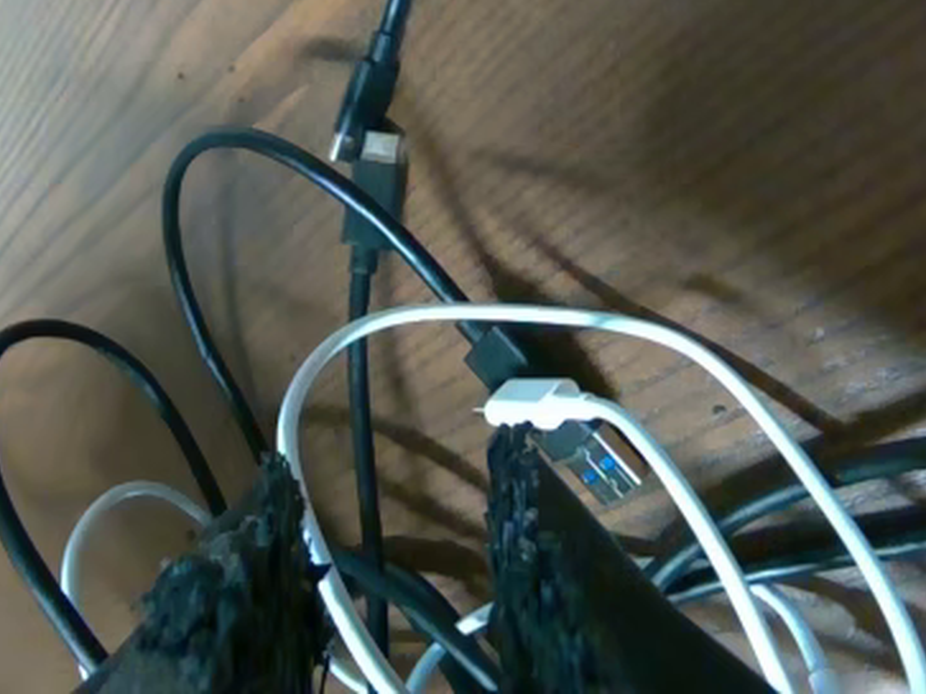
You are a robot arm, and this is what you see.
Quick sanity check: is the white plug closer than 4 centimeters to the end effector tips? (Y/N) N
